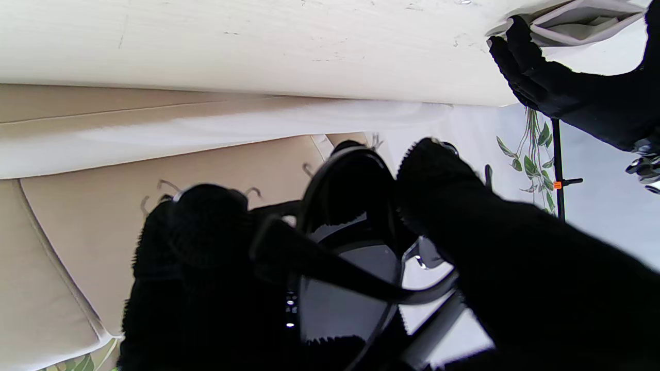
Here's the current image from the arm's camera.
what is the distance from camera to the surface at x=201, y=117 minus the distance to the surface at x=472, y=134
-34.1 centimetres
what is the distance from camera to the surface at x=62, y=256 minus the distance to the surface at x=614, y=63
-19.2 centimetres
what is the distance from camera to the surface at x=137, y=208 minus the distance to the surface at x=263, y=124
-9.3 centimetres
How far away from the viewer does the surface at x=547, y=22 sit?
28.4 centimetres
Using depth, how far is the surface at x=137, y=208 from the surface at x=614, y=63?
82.6 centimetres
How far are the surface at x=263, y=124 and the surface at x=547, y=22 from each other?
37.0 centimetres
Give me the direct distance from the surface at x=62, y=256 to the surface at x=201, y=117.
23.4 centimetres
